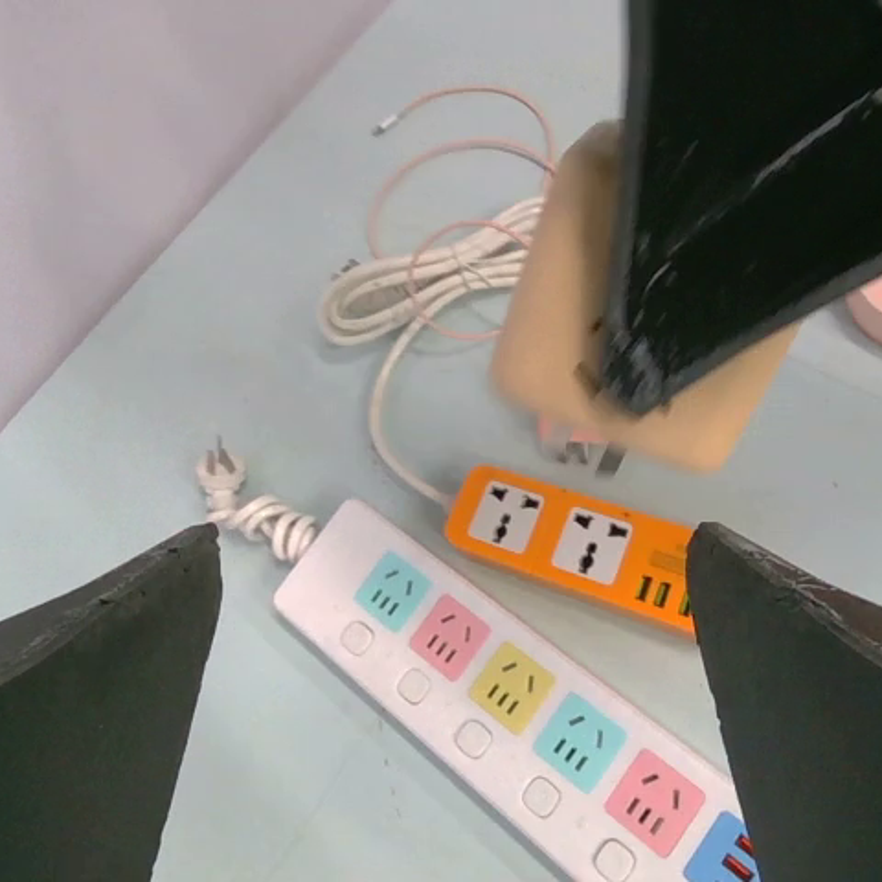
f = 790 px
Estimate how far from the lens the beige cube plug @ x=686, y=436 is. 17.1 cm.
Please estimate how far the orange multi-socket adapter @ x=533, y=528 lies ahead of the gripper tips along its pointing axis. 15.4 cm from the fingertips.
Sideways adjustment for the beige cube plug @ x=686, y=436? My estimate is 5.0 cm right.
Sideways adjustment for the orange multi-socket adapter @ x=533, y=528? Roughly 4.0 cm right for the orange multi-socket adapter @ x=533, y=528.
